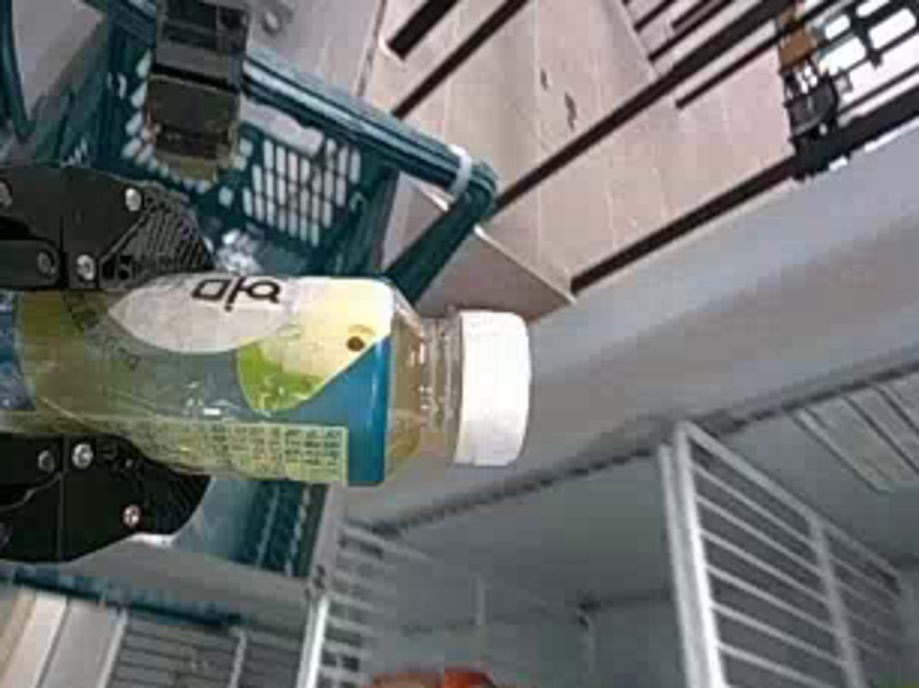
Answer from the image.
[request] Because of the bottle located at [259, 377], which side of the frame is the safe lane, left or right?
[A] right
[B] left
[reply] A
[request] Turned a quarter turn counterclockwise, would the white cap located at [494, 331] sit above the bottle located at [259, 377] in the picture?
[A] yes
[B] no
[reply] A
